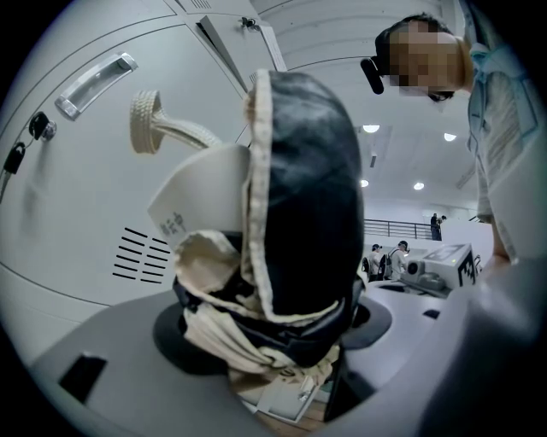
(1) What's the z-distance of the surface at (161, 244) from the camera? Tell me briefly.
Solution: From the viewpoint of this photo, the surface at (161, 244) is 127 millimeters away.
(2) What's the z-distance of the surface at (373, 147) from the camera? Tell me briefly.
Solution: From the viewpoint of this photo, the surface at (373, 147) is 3774 millimeters away.
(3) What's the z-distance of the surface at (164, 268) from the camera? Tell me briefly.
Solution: From the viewpoint of this photo, the surface at (164, 268) is 129 millimeters away.
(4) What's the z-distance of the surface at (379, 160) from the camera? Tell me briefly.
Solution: From the viewpoint of this photo, the surface at (379, 160) is 4150 millimeters away.
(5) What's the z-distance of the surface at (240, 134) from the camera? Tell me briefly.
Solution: From the viewpoint of this photo, the surface at (240, 134) is 218 millimeters away.
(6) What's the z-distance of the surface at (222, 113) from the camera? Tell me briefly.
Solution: From the viewpoint of this photo, the surface at (222, 113) is 174 millimeters away.
